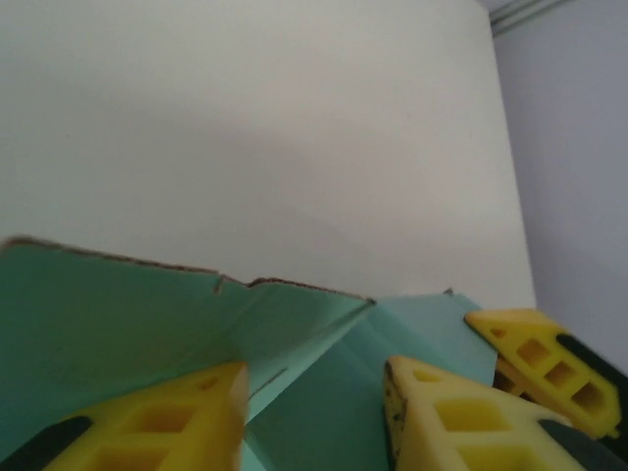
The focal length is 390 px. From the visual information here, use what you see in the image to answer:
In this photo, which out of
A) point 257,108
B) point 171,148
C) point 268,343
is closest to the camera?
point 268,343

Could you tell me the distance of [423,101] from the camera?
1.473 ft

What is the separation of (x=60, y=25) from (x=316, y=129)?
18.0 cm

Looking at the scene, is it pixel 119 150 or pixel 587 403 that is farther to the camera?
pixel 119 150

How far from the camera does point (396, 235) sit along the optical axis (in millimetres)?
373

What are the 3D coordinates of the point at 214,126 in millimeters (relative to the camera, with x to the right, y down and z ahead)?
(-61, -70, 245)

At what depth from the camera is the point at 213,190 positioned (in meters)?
0.24

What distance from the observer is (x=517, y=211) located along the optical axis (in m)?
0.63

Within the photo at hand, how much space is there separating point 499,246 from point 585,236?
0.17 m

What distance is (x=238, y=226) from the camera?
24.9cm

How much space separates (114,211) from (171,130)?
59mm

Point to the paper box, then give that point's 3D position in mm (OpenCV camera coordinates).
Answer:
[118, 314], at (-31, 13, 61)

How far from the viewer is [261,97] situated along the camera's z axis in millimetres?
276

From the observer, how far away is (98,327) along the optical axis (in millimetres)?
60

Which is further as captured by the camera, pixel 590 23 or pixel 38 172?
pixel 590 23

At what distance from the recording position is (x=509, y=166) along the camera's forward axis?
628 mm

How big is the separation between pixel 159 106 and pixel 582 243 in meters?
0.66

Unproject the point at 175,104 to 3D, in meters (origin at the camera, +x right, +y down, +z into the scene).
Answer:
(-0.081, -0.078, 0.229)
